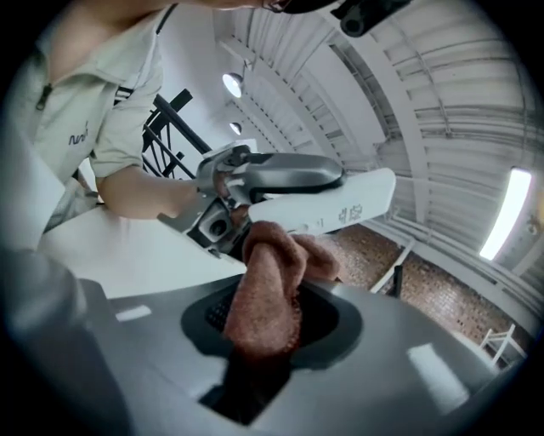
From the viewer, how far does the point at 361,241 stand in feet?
9.011

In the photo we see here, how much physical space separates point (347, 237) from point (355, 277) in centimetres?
114.1

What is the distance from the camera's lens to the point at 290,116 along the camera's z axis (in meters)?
2.942

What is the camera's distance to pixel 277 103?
9.281ft

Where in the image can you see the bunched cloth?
(267,289)

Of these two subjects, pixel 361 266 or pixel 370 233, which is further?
pixel 370 233

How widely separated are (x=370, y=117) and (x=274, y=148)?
5.155m

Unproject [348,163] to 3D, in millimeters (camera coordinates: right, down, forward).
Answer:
(1791, -1174, 2665)

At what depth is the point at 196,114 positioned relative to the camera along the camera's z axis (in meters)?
3.939

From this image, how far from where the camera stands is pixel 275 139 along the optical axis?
420.9 cm

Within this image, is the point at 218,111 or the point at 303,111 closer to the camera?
the point at 303,111

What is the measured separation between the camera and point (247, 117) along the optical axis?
15.948 ft

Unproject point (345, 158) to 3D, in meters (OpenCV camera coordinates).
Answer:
(1.699, -1.265, 2.648)

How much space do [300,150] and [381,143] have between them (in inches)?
112.58

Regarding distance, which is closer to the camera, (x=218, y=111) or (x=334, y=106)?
(x=334, y=106)

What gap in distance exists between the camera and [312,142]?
3.232m

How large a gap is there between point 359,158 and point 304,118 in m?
1.441

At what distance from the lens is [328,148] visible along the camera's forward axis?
268.6 centimetres
